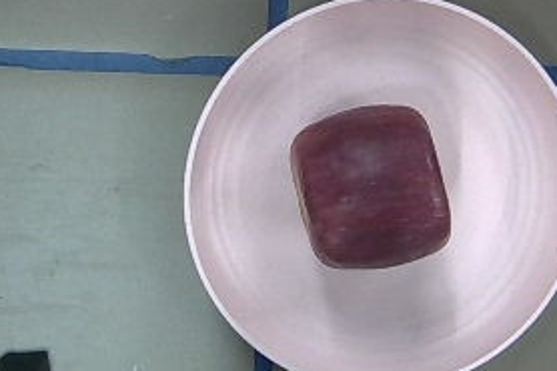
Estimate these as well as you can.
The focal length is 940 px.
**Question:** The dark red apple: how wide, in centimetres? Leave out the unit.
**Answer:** 6.1

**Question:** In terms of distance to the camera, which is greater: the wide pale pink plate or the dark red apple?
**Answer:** wide pale pink plate

